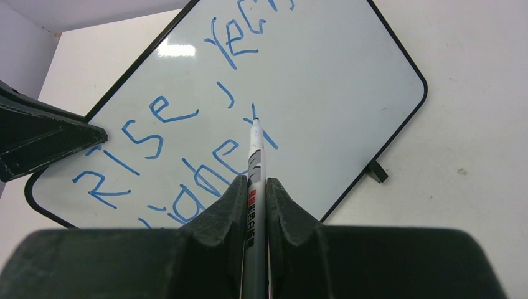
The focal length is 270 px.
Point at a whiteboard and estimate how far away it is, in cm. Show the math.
Position in the image: (301, 63)
Opposite edges: (88, 114), (415, 112)
Span in pixels = √((415 − 88)² + (114 − 112)²) = 327 px
Physical span ≈ 41.2 cm
Distance = focal length × physical span ÷ span in pixels = 270 × 41.2 ÷ 327 = 34.0 cm
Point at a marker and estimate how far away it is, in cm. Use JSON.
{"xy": [253, 283], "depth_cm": 9.0}
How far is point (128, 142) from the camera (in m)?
0.28
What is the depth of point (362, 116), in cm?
36.1
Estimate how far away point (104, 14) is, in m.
0.69
